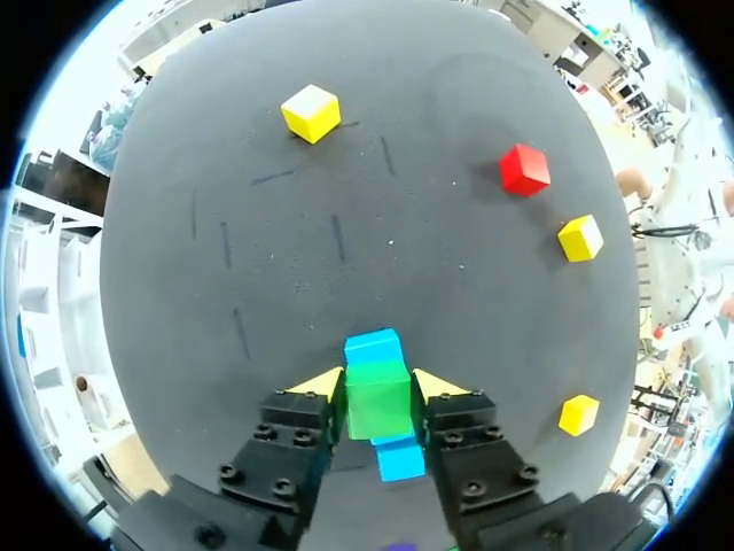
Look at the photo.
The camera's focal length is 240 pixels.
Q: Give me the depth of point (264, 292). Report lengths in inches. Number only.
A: 6.0
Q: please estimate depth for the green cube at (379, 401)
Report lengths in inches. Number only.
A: 3.8
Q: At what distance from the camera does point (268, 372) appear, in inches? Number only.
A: 5.9
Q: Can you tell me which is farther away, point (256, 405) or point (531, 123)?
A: point (531, 123)
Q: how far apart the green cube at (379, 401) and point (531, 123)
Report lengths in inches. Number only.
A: 11.4
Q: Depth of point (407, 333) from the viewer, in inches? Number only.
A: 6.2
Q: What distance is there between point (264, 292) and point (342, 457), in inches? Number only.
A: 5.5
